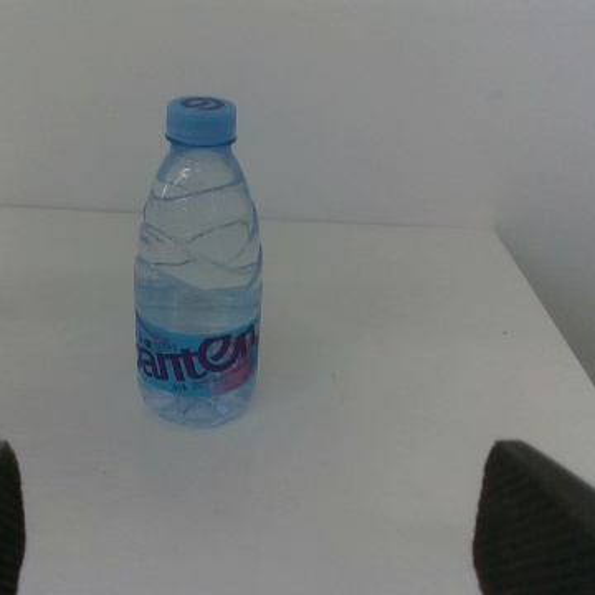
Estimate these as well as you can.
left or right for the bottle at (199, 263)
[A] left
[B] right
A
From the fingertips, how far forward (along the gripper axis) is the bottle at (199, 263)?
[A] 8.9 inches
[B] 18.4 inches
A
